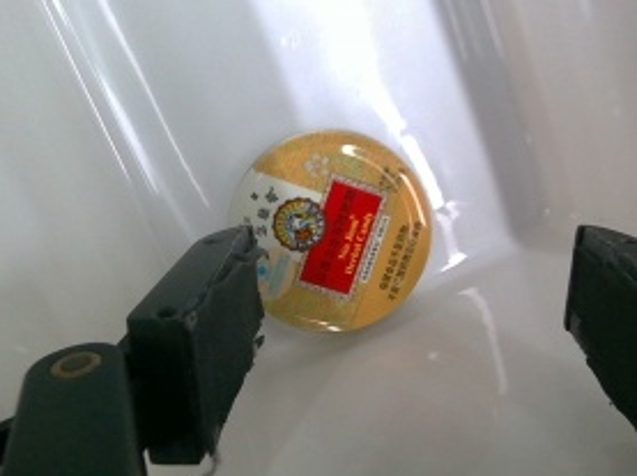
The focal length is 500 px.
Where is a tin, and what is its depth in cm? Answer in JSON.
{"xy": [329, 231], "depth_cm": 17.3}
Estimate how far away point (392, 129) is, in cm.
19.4
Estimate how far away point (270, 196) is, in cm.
17.0
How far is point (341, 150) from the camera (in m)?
0.170
